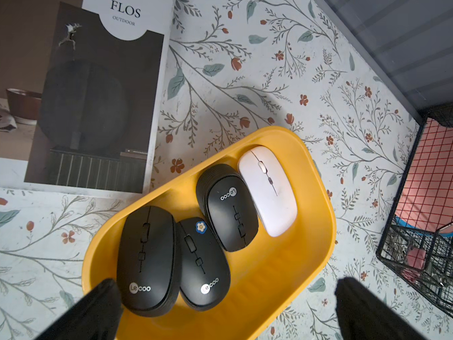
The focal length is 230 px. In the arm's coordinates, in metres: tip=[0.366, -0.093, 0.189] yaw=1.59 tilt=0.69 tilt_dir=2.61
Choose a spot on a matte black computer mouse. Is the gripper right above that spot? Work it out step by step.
Matte black computer mouse: pixel (224, 200)
Where the gripper would land: (171, 231)
Offset right in the picture ≈ 0.059 m
Offset up in the picture ≈ 0.027 m
Picture right, in the arm's axes = (cos(yaw), sin(yaw)) = (cos(1.59), sin(1.59)) = (-0.019, 1.000)
Picture up, in the arm's axes = (-sin(yaw), cos(yaw)) = (-1.000, -0.019)
Move = offset right × picture right + offset up × picture up = 0.059 × (-0.019, 1.000) + 0.027 × (-1.000, -0.019) = (-0.028, 0.058) m
Goal = tip + move = (0.366, -0.093) + (-0.028, 0.058) = (0.338, -0.035) m
Distance to move = √((-0.028)² + 0.058²) = 0.064 m
Lined up (within 0.02 m)? 0.064 ≥ 0.02, so no
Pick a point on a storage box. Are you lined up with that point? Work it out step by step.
Storage box: pixel (274, 268)
Where the gripper would land: (171, 231)
Offset right in the picture ≈ 0.130 m
Offset up in the picture ≈ -0.055 m
Picture right, in the arm's axes = (cos(yaw), sin(yaw)) = (cos(1.59), sin(1.59)) = (-0.019, 1.000)
Picture up, in the arm's axes = (-sin(yaw), cos(yaw)) = (-1.000, -0.019)
Move = offset right × picture right + offset up × picture up = 0.130 × (-0.019, 1.000) + (-0.055) × (-1.000, -0.019) = (0.053, 0.131) m
Goal = tip + move = (0.366, -0.093) + (0.053, 0.131) = (0.419, 0.038) m
Distance to move = √(0.053² + 0.131²) = 0.141 m
Lined up (within 0.02 m)? 0.141 ≥ 0.02, so no
